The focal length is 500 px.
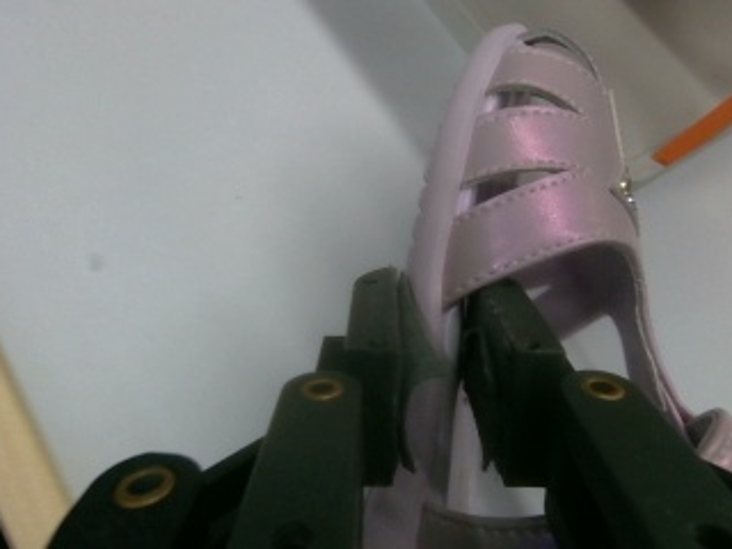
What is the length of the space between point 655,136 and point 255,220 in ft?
0.554

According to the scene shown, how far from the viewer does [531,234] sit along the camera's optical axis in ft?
0.293

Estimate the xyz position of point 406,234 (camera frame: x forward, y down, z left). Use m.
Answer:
(0.170, -0.014, -0.014)

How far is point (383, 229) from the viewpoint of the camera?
16.9 cm

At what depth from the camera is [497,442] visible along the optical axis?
0.077 meters

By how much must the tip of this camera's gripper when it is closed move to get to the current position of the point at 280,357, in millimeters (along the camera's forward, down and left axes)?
(33, 18, 38)

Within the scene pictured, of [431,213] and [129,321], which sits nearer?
[431,213]

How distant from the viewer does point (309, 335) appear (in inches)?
5.88

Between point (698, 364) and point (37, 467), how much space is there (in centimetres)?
20.8

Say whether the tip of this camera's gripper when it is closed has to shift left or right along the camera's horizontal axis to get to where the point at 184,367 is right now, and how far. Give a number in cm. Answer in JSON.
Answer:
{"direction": "left", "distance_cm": 6.3}

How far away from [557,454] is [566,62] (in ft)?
0.310

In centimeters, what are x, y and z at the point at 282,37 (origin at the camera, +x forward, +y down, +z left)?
(19.1, -9.0, 3.2)

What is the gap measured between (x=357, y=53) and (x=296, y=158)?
57mm

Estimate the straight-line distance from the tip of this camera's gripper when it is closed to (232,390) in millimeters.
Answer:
62

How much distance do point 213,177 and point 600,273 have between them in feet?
0.389

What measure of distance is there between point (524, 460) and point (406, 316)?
0.102ft

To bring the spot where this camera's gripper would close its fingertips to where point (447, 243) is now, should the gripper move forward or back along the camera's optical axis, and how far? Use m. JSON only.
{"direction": "back", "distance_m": 0.019}

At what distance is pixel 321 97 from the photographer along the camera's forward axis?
0.603 feet

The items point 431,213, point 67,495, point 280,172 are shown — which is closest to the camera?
point 431,213

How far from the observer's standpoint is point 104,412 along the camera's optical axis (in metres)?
0.129

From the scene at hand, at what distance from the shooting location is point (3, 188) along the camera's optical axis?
145mm

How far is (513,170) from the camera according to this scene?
9.7 centimetres

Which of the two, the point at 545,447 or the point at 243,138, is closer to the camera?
the point at 545,447

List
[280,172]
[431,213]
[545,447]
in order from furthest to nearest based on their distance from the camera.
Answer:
[280,172] → [431,213] → [545,447]

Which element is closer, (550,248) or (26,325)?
(550,248)

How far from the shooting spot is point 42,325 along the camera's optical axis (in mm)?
133

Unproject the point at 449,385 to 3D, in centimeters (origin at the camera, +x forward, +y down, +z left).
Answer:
(8.5, 1.9, -1.4)
